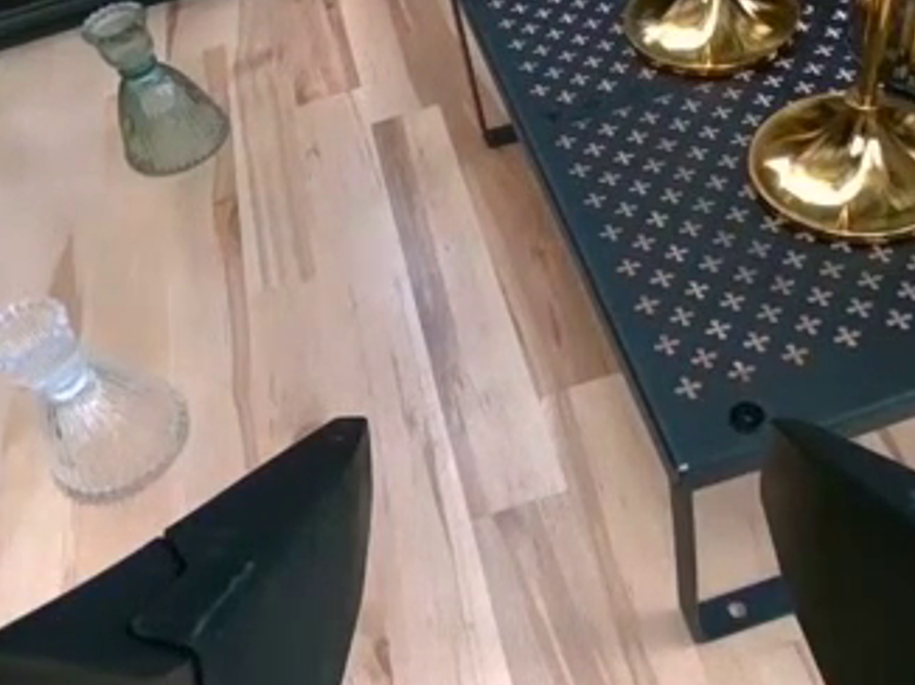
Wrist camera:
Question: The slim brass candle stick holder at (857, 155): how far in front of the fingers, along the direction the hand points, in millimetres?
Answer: 183 millimetres.

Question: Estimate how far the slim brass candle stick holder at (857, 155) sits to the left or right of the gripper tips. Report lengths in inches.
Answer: Right: 3.9 inches.

